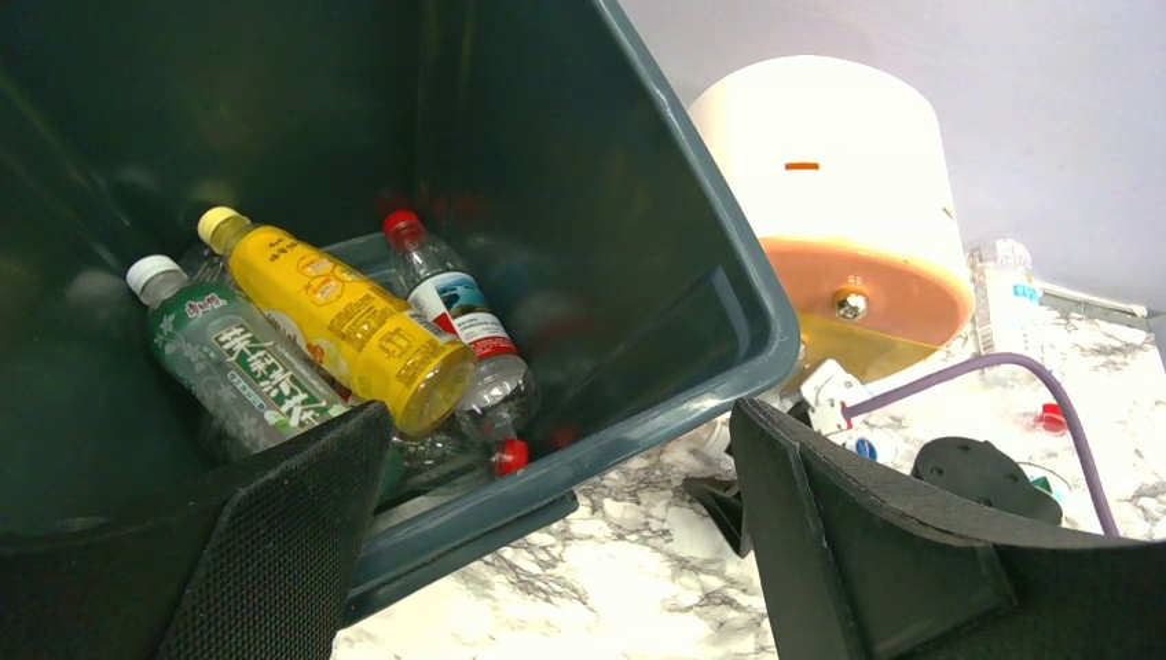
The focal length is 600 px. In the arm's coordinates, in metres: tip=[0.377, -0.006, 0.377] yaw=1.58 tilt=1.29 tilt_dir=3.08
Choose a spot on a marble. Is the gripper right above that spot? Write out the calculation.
Marble: at (624, 585)
Going straight down, the gripper lands at: (458, 538)
Error right in the image ≈ 0.140 m
Error up in the image ≈ -0.035 m
Image right, in the arm's axes = (cos(yaw), sin(yaw)) = (cos(1.58), sin(1.58)) = (-0.009, 1.000)
Image up, in the arm's axes = (-sin(yaw), cos(yaw)) = (-1.000, -0.009)
Move = error right * image right + error up * image up = 0.140 * (-0.009, 1.000) + (-0.035) * (-1.000, -0.009) = (0.034, 0.140) m
Target = tip + move = (0.377, -0.006) + (0.034, 0.140) = (0.411, 0.134) m
Distance to move = sqrt(0.034^2 + 0.140^2) = 0.144 m
Lined up (within 0.02 m)? 0.144 >= 0.02, so no
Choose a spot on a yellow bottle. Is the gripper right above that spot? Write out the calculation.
Yellow bottle: at (395, 358)
Going straight down, the gripper lands at: (458, 538)
Error right in the image ≈ -0.053 m
Error up in the image ≈ 0.083 m
Image right, in the arm's axes = (cos(yaw), sin(yaw)) = (cos(1.58), sin(1.58)) = (-0.009, 1.000)
Image up, in the arm's axes = (-sin(yaw), cos(yaw)) = (-1.000, -0.009)
Move = error right * image right + error up * image up = -0.053 * (-0.009, 1.000) + 0.083 * (-1.000, -0.009) = (-0.083, -0.054) m
Target = tip + move = (0.377, -0.006) + (-0.083, -0.054) = (0.294, -0.060) m
Distance to move = sqrt((-0.083)^2 + (-0.054)^2) = 0.099 m
Lined up (within 0.02 m)? 0.099 >= 0.02, so no
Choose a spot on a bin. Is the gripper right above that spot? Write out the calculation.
Bin: at (483, 113)
Going straight down, the gripper lands at: (458, 538)
Error right in the image ≈ -0.018 m, after correcting for the viewing angle (in raw pixels, the point is right of the landing spot)
Error up in the image ≈ 0.233 m
Image right, in the arm's axes = (cos(yaw), sin(yaw)) = (cos(1.58), sin(1.58)) = (-0.009, 1.000)
Image up, in the arm's axes = (-sin(yaw), cos(yaw)) = (-1.000, -0.009)
Move = error right * image right + error up * image up = -0.018 * (-0.009, 1.000) + 0.233 * (-1.000, -0.009) = (-0.233, -0.020) m
Target = tip + move = (0.377, -0.006) + (-0.233, -0.020) = (0.144, -0.026) m
Distance to move = sqrt((-0.233)^2 + (-0.020)^2) = 0.234 m
Lined up (within 0.02 m)? 0.234 >= 0.02, so no
